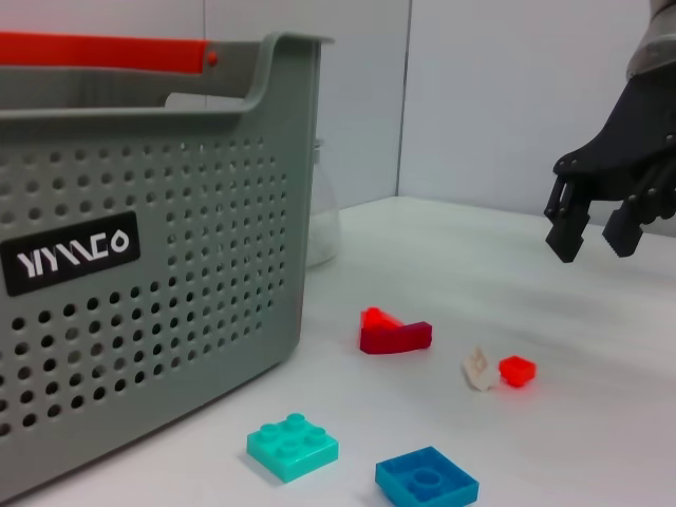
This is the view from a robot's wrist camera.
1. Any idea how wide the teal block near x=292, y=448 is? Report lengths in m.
~0.033 m
